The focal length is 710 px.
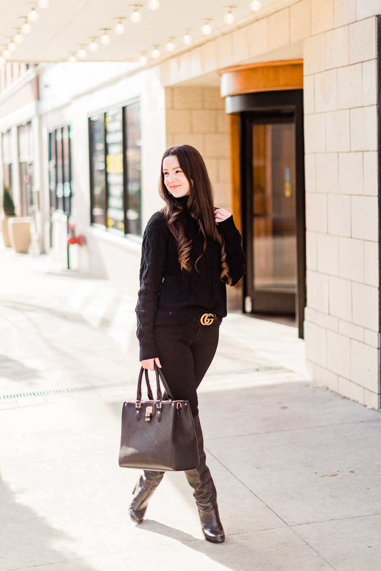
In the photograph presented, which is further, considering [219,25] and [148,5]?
[219,25]

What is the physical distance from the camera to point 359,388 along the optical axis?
5.61m

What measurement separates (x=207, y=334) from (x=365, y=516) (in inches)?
51.0

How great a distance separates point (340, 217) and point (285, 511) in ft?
9.00

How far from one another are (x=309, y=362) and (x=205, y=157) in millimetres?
4219

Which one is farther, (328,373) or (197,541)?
(328,373)

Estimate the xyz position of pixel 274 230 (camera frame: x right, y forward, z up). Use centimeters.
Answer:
(111, 935, 72)

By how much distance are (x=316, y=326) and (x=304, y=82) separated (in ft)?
7.01

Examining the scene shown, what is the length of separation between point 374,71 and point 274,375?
2.79 meters

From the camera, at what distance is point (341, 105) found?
5637mm

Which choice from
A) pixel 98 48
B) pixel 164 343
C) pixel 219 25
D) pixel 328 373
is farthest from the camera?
pixel 98 48

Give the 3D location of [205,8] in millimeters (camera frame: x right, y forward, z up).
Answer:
(147, 6805, 2646)

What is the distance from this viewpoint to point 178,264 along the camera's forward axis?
338 centimetres

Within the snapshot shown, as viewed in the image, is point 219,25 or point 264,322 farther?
point 264,322

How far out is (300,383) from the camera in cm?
627

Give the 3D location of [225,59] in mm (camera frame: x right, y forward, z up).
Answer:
(394, 7980, 2524)

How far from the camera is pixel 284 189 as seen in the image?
30.1 feet

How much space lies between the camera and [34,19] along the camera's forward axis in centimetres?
682

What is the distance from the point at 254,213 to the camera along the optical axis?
30.5ft

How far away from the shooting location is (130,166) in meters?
11.9

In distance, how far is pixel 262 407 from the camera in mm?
5586

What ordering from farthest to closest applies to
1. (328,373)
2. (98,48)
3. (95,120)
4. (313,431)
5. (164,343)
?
(95,120) → (98,48) → (328,373) → (313,431) → (164,343)

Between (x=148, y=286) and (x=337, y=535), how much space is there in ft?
5.05
